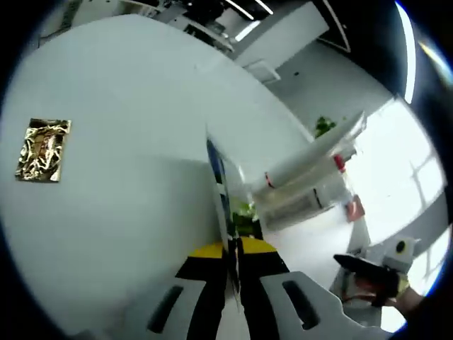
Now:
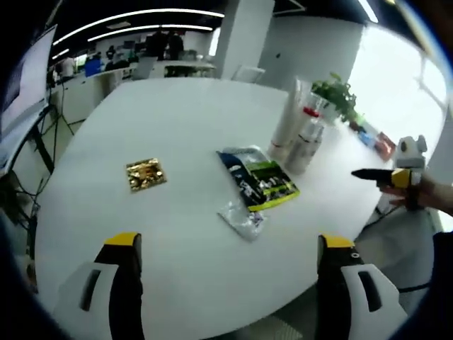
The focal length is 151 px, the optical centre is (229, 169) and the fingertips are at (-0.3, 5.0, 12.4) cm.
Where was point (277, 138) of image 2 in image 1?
[277, 175]
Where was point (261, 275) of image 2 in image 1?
out of view
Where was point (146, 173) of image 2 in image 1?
[40, 148]
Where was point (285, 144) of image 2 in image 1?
[281, 187]
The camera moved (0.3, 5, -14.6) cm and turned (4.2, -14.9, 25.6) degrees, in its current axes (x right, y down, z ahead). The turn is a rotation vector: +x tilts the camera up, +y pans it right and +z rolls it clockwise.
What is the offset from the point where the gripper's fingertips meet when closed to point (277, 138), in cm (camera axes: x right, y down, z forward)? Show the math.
Match in image 1: (277, 175)
Lens distortion: small
Without the rotation = (277, 175) rotated by (-4.2, 14.9, -25.6) degrees = (324, 154)
Parallax in x = 324 - 277 = 47 px
Pixels from centre = 324 - 229 = 95 px
Depth = (focal length * move right - pixels from centre * move ahead) / parallax = (151 * 0.3 - 95 * (-14.6)) / 47 = (45.3 - (-1387)) / 47 = 1432.3 / 47 = 30.5 cm
Right of the camera ~ 10.3 cm
Down from the camera ~ -6.6 cm
Offset = (right, down, depth) - fingertips = (10.3, -6.6, 30.5) - (-0.3, 5.0, 12.4) = (10.6, -11.6, 18.1) cm
Would closing now pinch that exact spot? no
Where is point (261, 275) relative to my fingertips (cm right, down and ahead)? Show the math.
Match in image 1: out of view, so can't triangulate
Depth ~ 15.2 cm
Right of the camera ~ 4.0 cm
Down from the camera ~ 13.3 cm
Offset = (right, down, depth) - fingertips = (4.0, 13.3, 15.2) - (-0.3, 5.0, 12.4) = (4.3, 8.3, 2.8) cm
Would closing now pinch that exact spot? no
